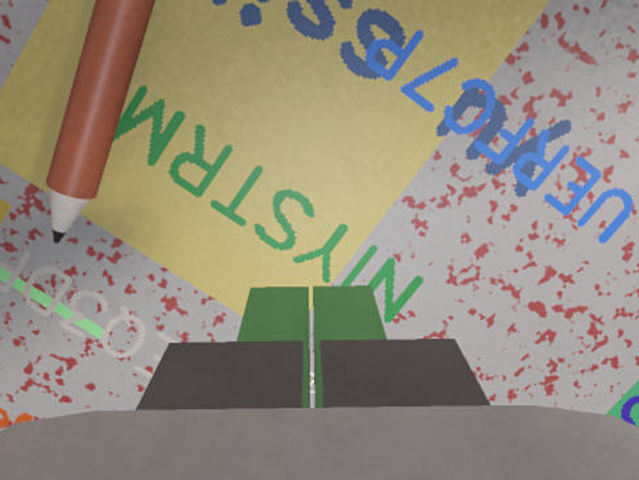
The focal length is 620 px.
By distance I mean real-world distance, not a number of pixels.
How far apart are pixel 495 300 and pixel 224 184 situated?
111mm

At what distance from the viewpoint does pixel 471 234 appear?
22.9 cm

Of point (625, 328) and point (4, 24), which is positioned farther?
point (625, 328)

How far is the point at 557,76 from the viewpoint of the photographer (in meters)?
0.213

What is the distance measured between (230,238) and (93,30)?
0.271 feet

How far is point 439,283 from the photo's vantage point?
9.23 inches

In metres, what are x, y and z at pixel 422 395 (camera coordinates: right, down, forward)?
(0.014, 0.021, 0.085)

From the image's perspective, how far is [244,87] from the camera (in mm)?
210

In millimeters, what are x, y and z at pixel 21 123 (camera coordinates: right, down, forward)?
(-102, -40, 210)

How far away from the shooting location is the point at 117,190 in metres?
0.219

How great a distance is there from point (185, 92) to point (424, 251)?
0.102 meters

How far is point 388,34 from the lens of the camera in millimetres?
207

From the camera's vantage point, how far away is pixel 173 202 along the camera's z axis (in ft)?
0.724

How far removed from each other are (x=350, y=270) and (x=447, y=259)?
0.119 ft

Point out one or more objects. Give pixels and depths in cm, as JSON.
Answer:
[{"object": "marker", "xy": [95, 107], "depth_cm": 19.4}]

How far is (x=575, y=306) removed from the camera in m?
0.239
